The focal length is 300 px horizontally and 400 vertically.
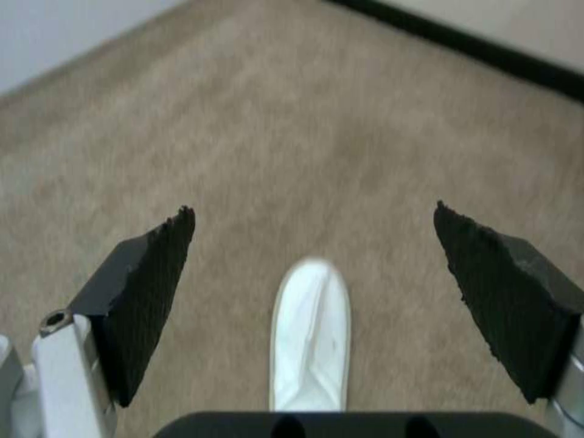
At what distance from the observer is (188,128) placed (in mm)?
648

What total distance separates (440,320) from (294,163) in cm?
33.5

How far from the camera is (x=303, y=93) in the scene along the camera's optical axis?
73.3 cm

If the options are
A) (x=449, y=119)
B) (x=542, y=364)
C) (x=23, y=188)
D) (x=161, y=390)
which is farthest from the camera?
(x=449, y=119)

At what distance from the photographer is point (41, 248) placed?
48.0cm

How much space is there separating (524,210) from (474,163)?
0.113 metres

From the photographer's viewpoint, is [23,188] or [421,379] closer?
[421,379]

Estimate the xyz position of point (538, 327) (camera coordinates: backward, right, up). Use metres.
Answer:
(-0.079, 0.065, -0.022)

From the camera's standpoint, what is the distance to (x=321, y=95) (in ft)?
2.406

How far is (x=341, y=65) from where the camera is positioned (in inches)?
31.81

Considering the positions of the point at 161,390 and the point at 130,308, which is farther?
the point at 161,390

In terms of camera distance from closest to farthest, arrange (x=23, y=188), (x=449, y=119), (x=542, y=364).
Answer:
(x=542, y=364)
(x=23, y=188)
(x=449, y=119)

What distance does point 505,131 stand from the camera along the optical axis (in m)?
0.686

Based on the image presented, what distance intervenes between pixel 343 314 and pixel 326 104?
426 mm

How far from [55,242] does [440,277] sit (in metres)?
0.630

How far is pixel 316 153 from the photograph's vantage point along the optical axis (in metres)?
0.622

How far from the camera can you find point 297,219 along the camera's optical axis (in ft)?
1.739

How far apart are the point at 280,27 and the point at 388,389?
32.08 inches

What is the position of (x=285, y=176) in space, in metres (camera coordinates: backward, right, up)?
(-0.585, -0.016, 0.063)

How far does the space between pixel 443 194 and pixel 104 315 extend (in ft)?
1.985

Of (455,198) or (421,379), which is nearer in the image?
(421,379)

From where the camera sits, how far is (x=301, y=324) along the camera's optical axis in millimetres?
404

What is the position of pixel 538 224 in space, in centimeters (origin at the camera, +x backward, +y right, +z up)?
(-54.7, 45.3, -0.8)
